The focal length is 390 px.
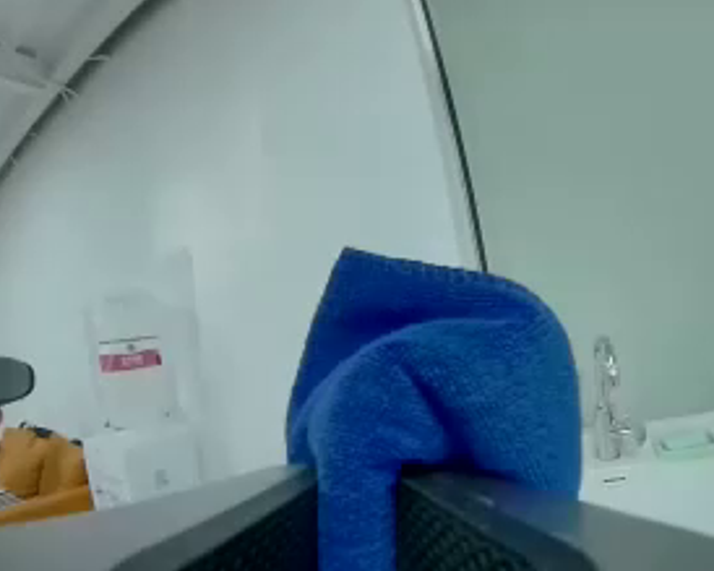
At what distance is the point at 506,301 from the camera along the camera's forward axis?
0.099m

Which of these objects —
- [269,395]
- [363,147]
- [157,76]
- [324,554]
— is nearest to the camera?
[324,554]

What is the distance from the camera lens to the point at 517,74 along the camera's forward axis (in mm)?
977

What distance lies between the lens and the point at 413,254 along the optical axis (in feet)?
3.139

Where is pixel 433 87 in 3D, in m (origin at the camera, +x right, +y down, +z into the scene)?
(0.210, -0.542, 0.991)

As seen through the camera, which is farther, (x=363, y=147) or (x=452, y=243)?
(x=363, y=147)

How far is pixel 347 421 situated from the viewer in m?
0.095

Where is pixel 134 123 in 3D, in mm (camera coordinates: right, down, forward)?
(-1042, -745, 1611)

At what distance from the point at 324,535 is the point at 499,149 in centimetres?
108.7

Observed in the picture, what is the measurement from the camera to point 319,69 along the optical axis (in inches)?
43.57

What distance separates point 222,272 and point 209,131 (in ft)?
1.745

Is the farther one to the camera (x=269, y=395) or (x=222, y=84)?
(x=222, y=84)

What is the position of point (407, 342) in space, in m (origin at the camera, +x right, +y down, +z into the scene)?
(0.013, 0.014, 0.097)

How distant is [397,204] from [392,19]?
558 millimetres

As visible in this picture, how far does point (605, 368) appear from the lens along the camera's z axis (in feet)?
1.973

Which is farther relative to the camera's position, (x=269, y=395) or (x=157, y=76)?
(x=157, y=76)

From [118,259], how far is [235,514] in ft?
6.197

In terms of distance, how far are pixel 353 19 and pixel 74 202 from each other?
1.824m

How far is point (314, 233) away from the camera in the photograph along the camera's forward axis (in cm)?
110.2

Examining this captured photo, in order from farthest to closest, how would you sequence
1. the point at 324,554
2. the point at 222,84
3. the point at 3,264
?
the point at 3,264 → the point at 222,84 → the point at 324,554

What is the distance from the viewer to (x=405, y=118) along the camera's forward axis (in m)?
0.972

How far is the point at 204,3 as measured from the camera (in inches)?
54.95

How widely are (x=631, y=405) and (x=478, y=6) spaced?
1215 mm
